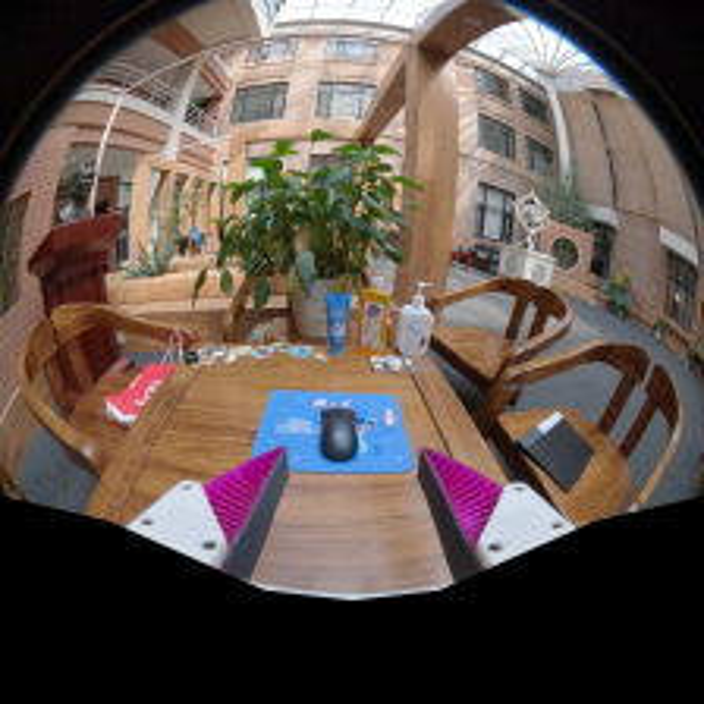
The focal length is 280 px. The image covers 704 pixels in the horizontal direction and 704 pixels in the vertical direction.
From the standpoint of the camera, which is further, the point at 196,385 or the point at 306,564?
the point at 196,385

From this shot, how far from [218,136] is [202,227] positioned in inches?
109.14

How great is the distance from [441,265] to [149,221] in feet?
19.521

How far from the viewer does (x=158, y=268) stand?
2.407m

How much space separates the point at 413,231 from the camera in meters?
1.616

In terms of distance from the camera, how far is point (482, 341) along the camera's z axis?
1.326 meters

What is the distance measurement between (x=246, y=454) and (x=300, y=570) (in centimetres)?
21.2

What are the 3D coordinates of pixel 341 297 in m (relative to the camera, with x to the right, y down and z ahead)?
(-0.028, -0.134, 0.673)

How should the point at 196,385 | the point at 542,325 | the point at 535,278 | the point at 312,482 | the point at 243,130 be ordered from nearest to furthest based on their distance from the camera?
the point at 312,482, the point at 196,385, the point at 542,325, the point at 243,130, the point at 535,278

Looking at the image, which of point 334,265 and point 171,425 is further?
point 334,265

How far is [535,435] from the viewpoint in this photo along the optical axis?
648mm

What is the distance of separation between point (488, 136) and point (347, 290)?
8.428 metres

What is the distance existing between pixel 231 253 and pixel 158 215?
18.336 ft

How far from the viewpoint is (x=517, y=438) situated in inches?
25.99

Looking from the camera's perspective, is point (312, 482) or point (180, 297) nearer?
point (312, 482)

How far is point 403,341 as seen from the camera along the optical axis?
0.722 metres

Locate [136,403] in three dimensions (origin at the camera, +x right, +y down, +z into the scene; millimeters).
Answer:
(-643, 157, 616)

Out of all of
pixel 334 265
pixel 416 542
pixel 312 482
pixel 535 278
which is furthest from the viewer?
pixel 535 278

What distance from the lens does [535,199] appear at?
4327 mm

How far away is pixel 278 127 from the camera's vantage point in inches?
133.28

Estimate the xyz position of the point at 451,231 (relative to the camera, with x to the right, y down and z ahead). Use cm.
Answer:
(65.3, -79.6, 161.9)

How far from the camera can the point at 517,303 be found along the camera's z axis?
1.356 meters

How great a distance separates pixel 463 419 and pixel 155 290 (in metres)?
2.452
